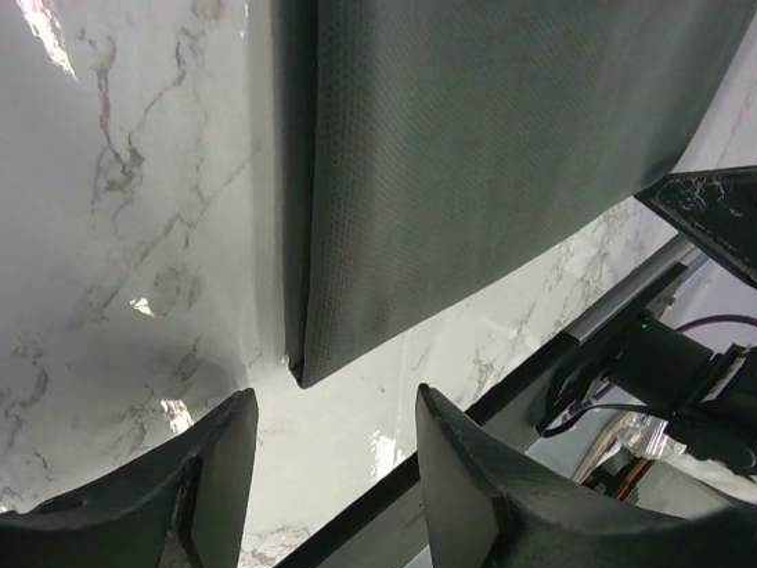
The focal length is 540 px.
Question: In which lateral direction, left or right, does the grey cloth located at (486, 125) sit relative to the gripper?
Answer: Right

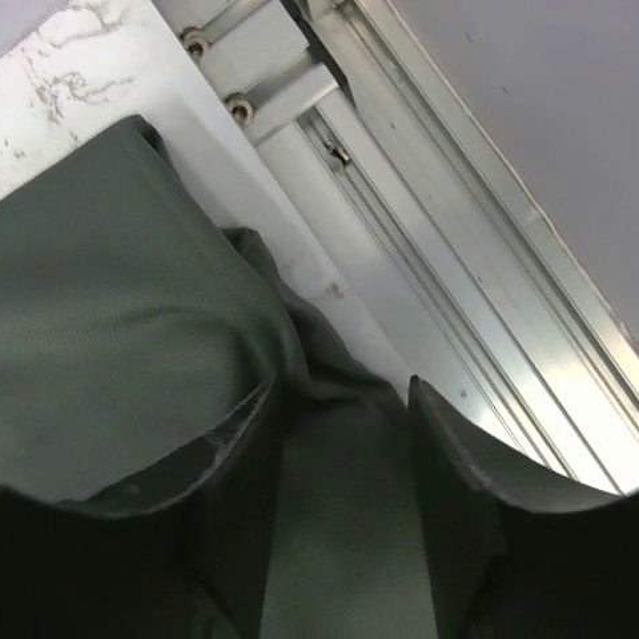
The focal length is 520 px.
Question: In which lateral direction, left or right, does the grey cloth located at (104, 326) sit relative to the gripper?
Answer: Left

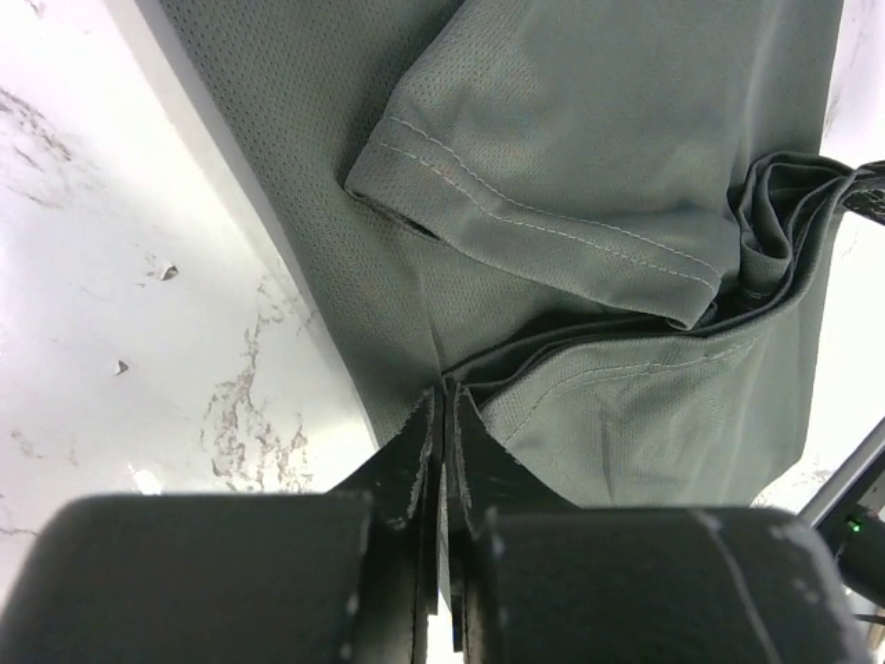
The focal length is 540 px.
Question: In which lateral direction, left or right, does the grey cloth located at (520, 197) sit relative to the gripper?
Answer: Right

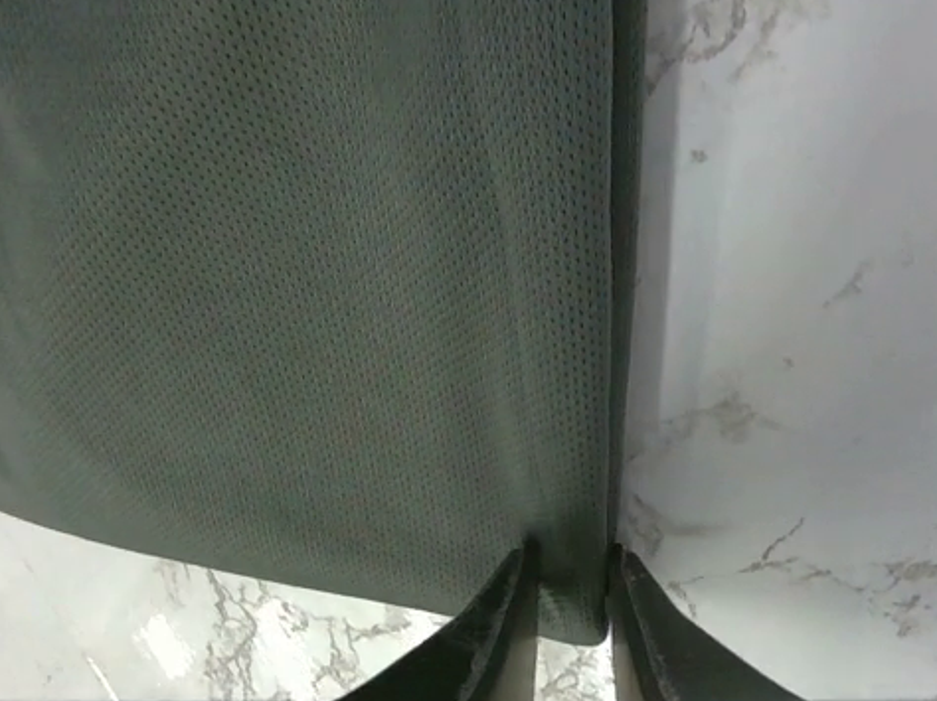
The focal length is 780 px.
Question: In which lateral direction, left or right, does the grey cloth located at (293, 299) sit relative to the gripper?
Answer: Left

